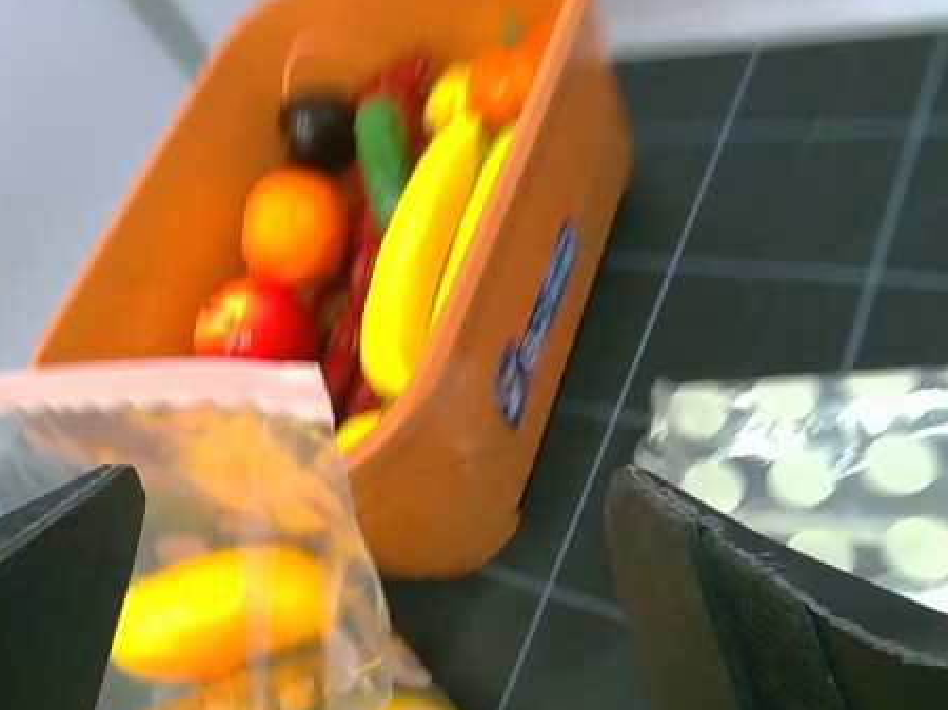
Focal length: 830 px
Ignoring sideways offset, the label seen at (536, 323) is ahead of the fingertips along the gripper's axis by 0.217 meters.
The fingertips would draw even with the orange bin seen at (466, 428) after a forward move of 0.147 meters.
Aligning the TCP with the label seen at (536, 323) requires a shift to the right.
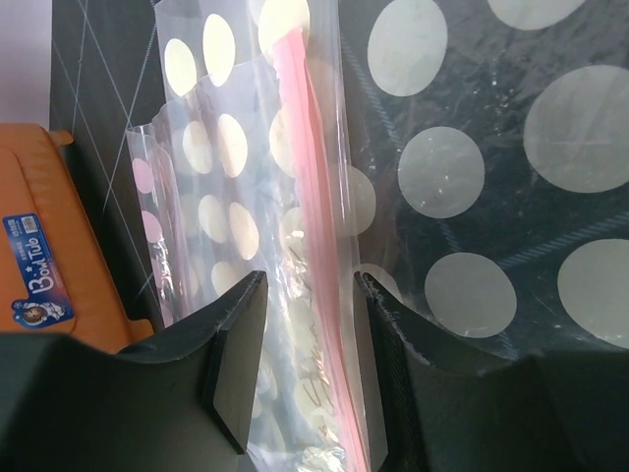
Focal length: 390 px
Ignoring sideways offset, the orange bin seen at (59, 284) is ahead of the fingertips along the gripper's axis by 0.114 meters.
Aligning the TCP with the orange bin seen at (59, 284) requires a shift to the left.
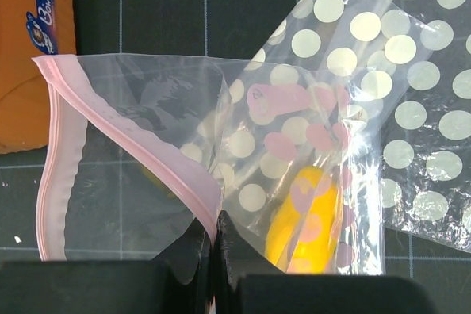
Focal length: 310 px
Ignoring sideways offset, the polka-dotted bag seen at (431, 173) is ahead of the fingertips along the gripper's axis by 0.119 meters.
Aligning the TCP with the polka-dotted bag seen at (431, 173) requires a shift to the right.
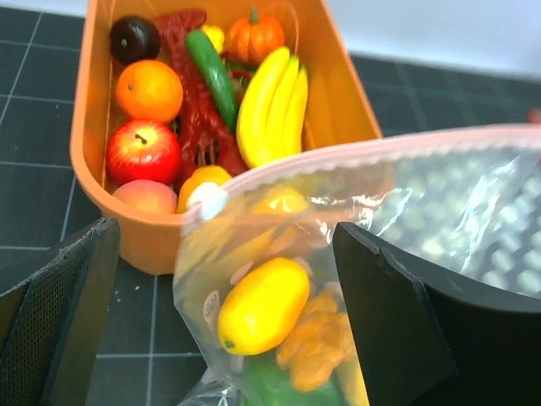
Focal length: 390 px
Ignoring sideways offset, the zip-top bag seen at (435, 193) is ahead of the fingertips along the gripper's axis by 0.077 meters.
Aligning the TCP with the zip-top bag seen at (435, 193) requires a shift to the right.
